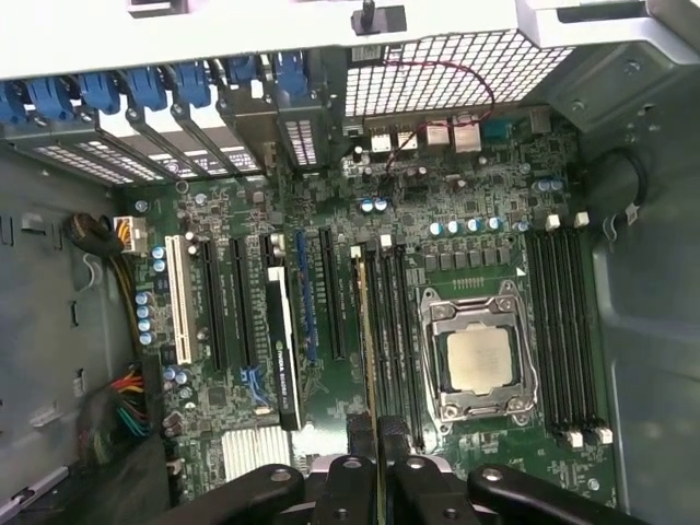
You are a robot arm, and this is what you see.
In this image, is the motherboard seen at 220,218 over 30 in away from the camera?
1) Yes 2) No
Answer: 2)
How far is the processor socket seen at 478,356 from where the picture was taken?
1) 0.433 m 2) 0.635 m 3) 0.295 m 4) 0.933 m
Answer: 3)
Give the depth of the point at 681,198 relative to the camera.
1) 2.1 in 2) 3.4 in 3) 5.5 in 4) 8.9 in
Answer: 4)
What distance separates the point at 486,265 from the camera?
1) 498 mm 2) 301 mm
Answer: 2)
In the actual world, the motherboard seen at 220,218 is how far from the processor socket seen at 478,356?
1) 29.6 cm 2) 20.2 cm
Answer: 2)
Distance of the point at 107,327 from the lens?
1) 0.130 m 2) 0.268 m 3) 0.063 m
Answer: 2)
